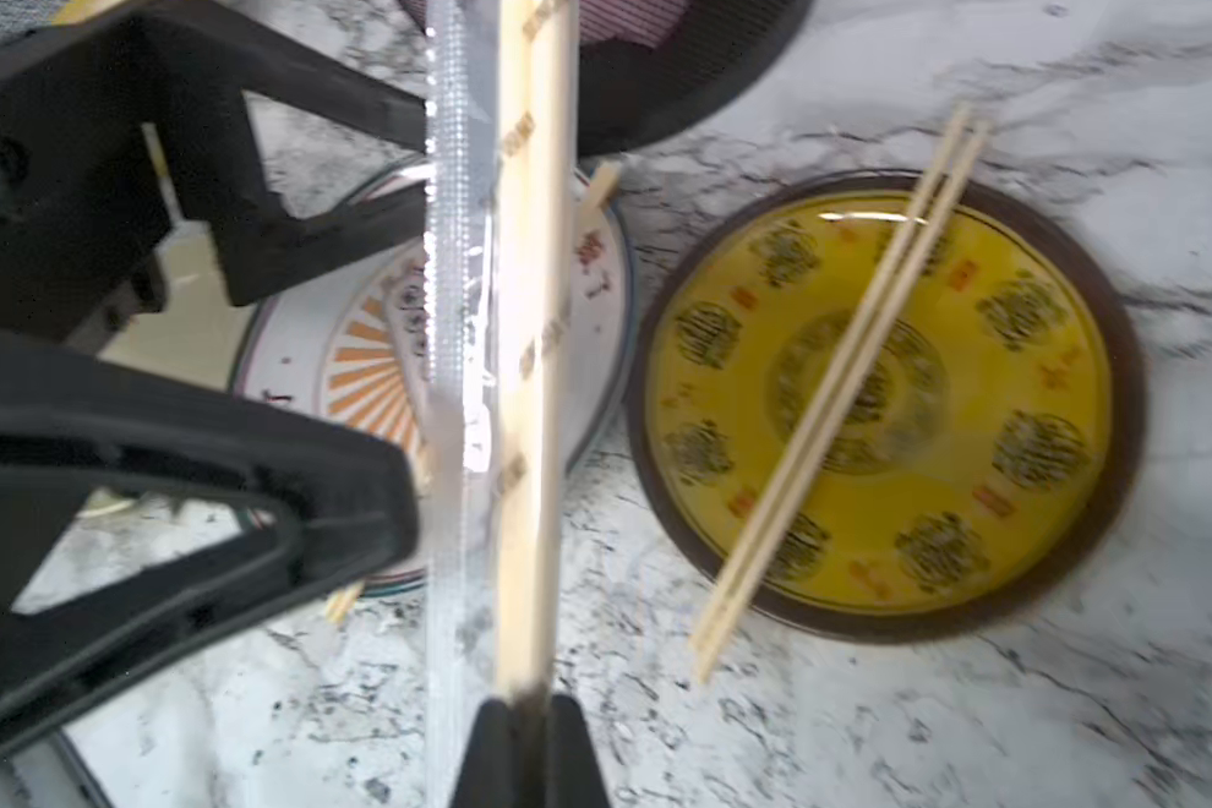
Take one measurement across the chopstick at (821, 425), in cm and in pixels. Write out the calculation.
Actual span: about 20.9 cm
Opposite edges: (695, 675), (971, 130)
Apparent span = sqrt((971 - 695)^2 + (675 - 130)^2) = 611 px
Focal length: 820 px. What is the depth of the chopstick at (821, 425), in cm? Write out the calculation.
Distance from the camera = focal length * actual span / apparent span = 820 * 20.9 / 611 = 28.0 cm
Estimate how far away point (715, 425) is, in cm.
28.9
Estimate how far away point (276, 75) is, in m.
0.16
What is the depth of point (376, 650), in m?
0.31
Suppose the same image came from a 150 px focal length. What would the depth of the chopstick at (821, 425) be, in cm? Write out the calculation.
Distance from the camera = focal length * actual span / apparent span = 150 * 20.9 / 611 = 5.1 cm
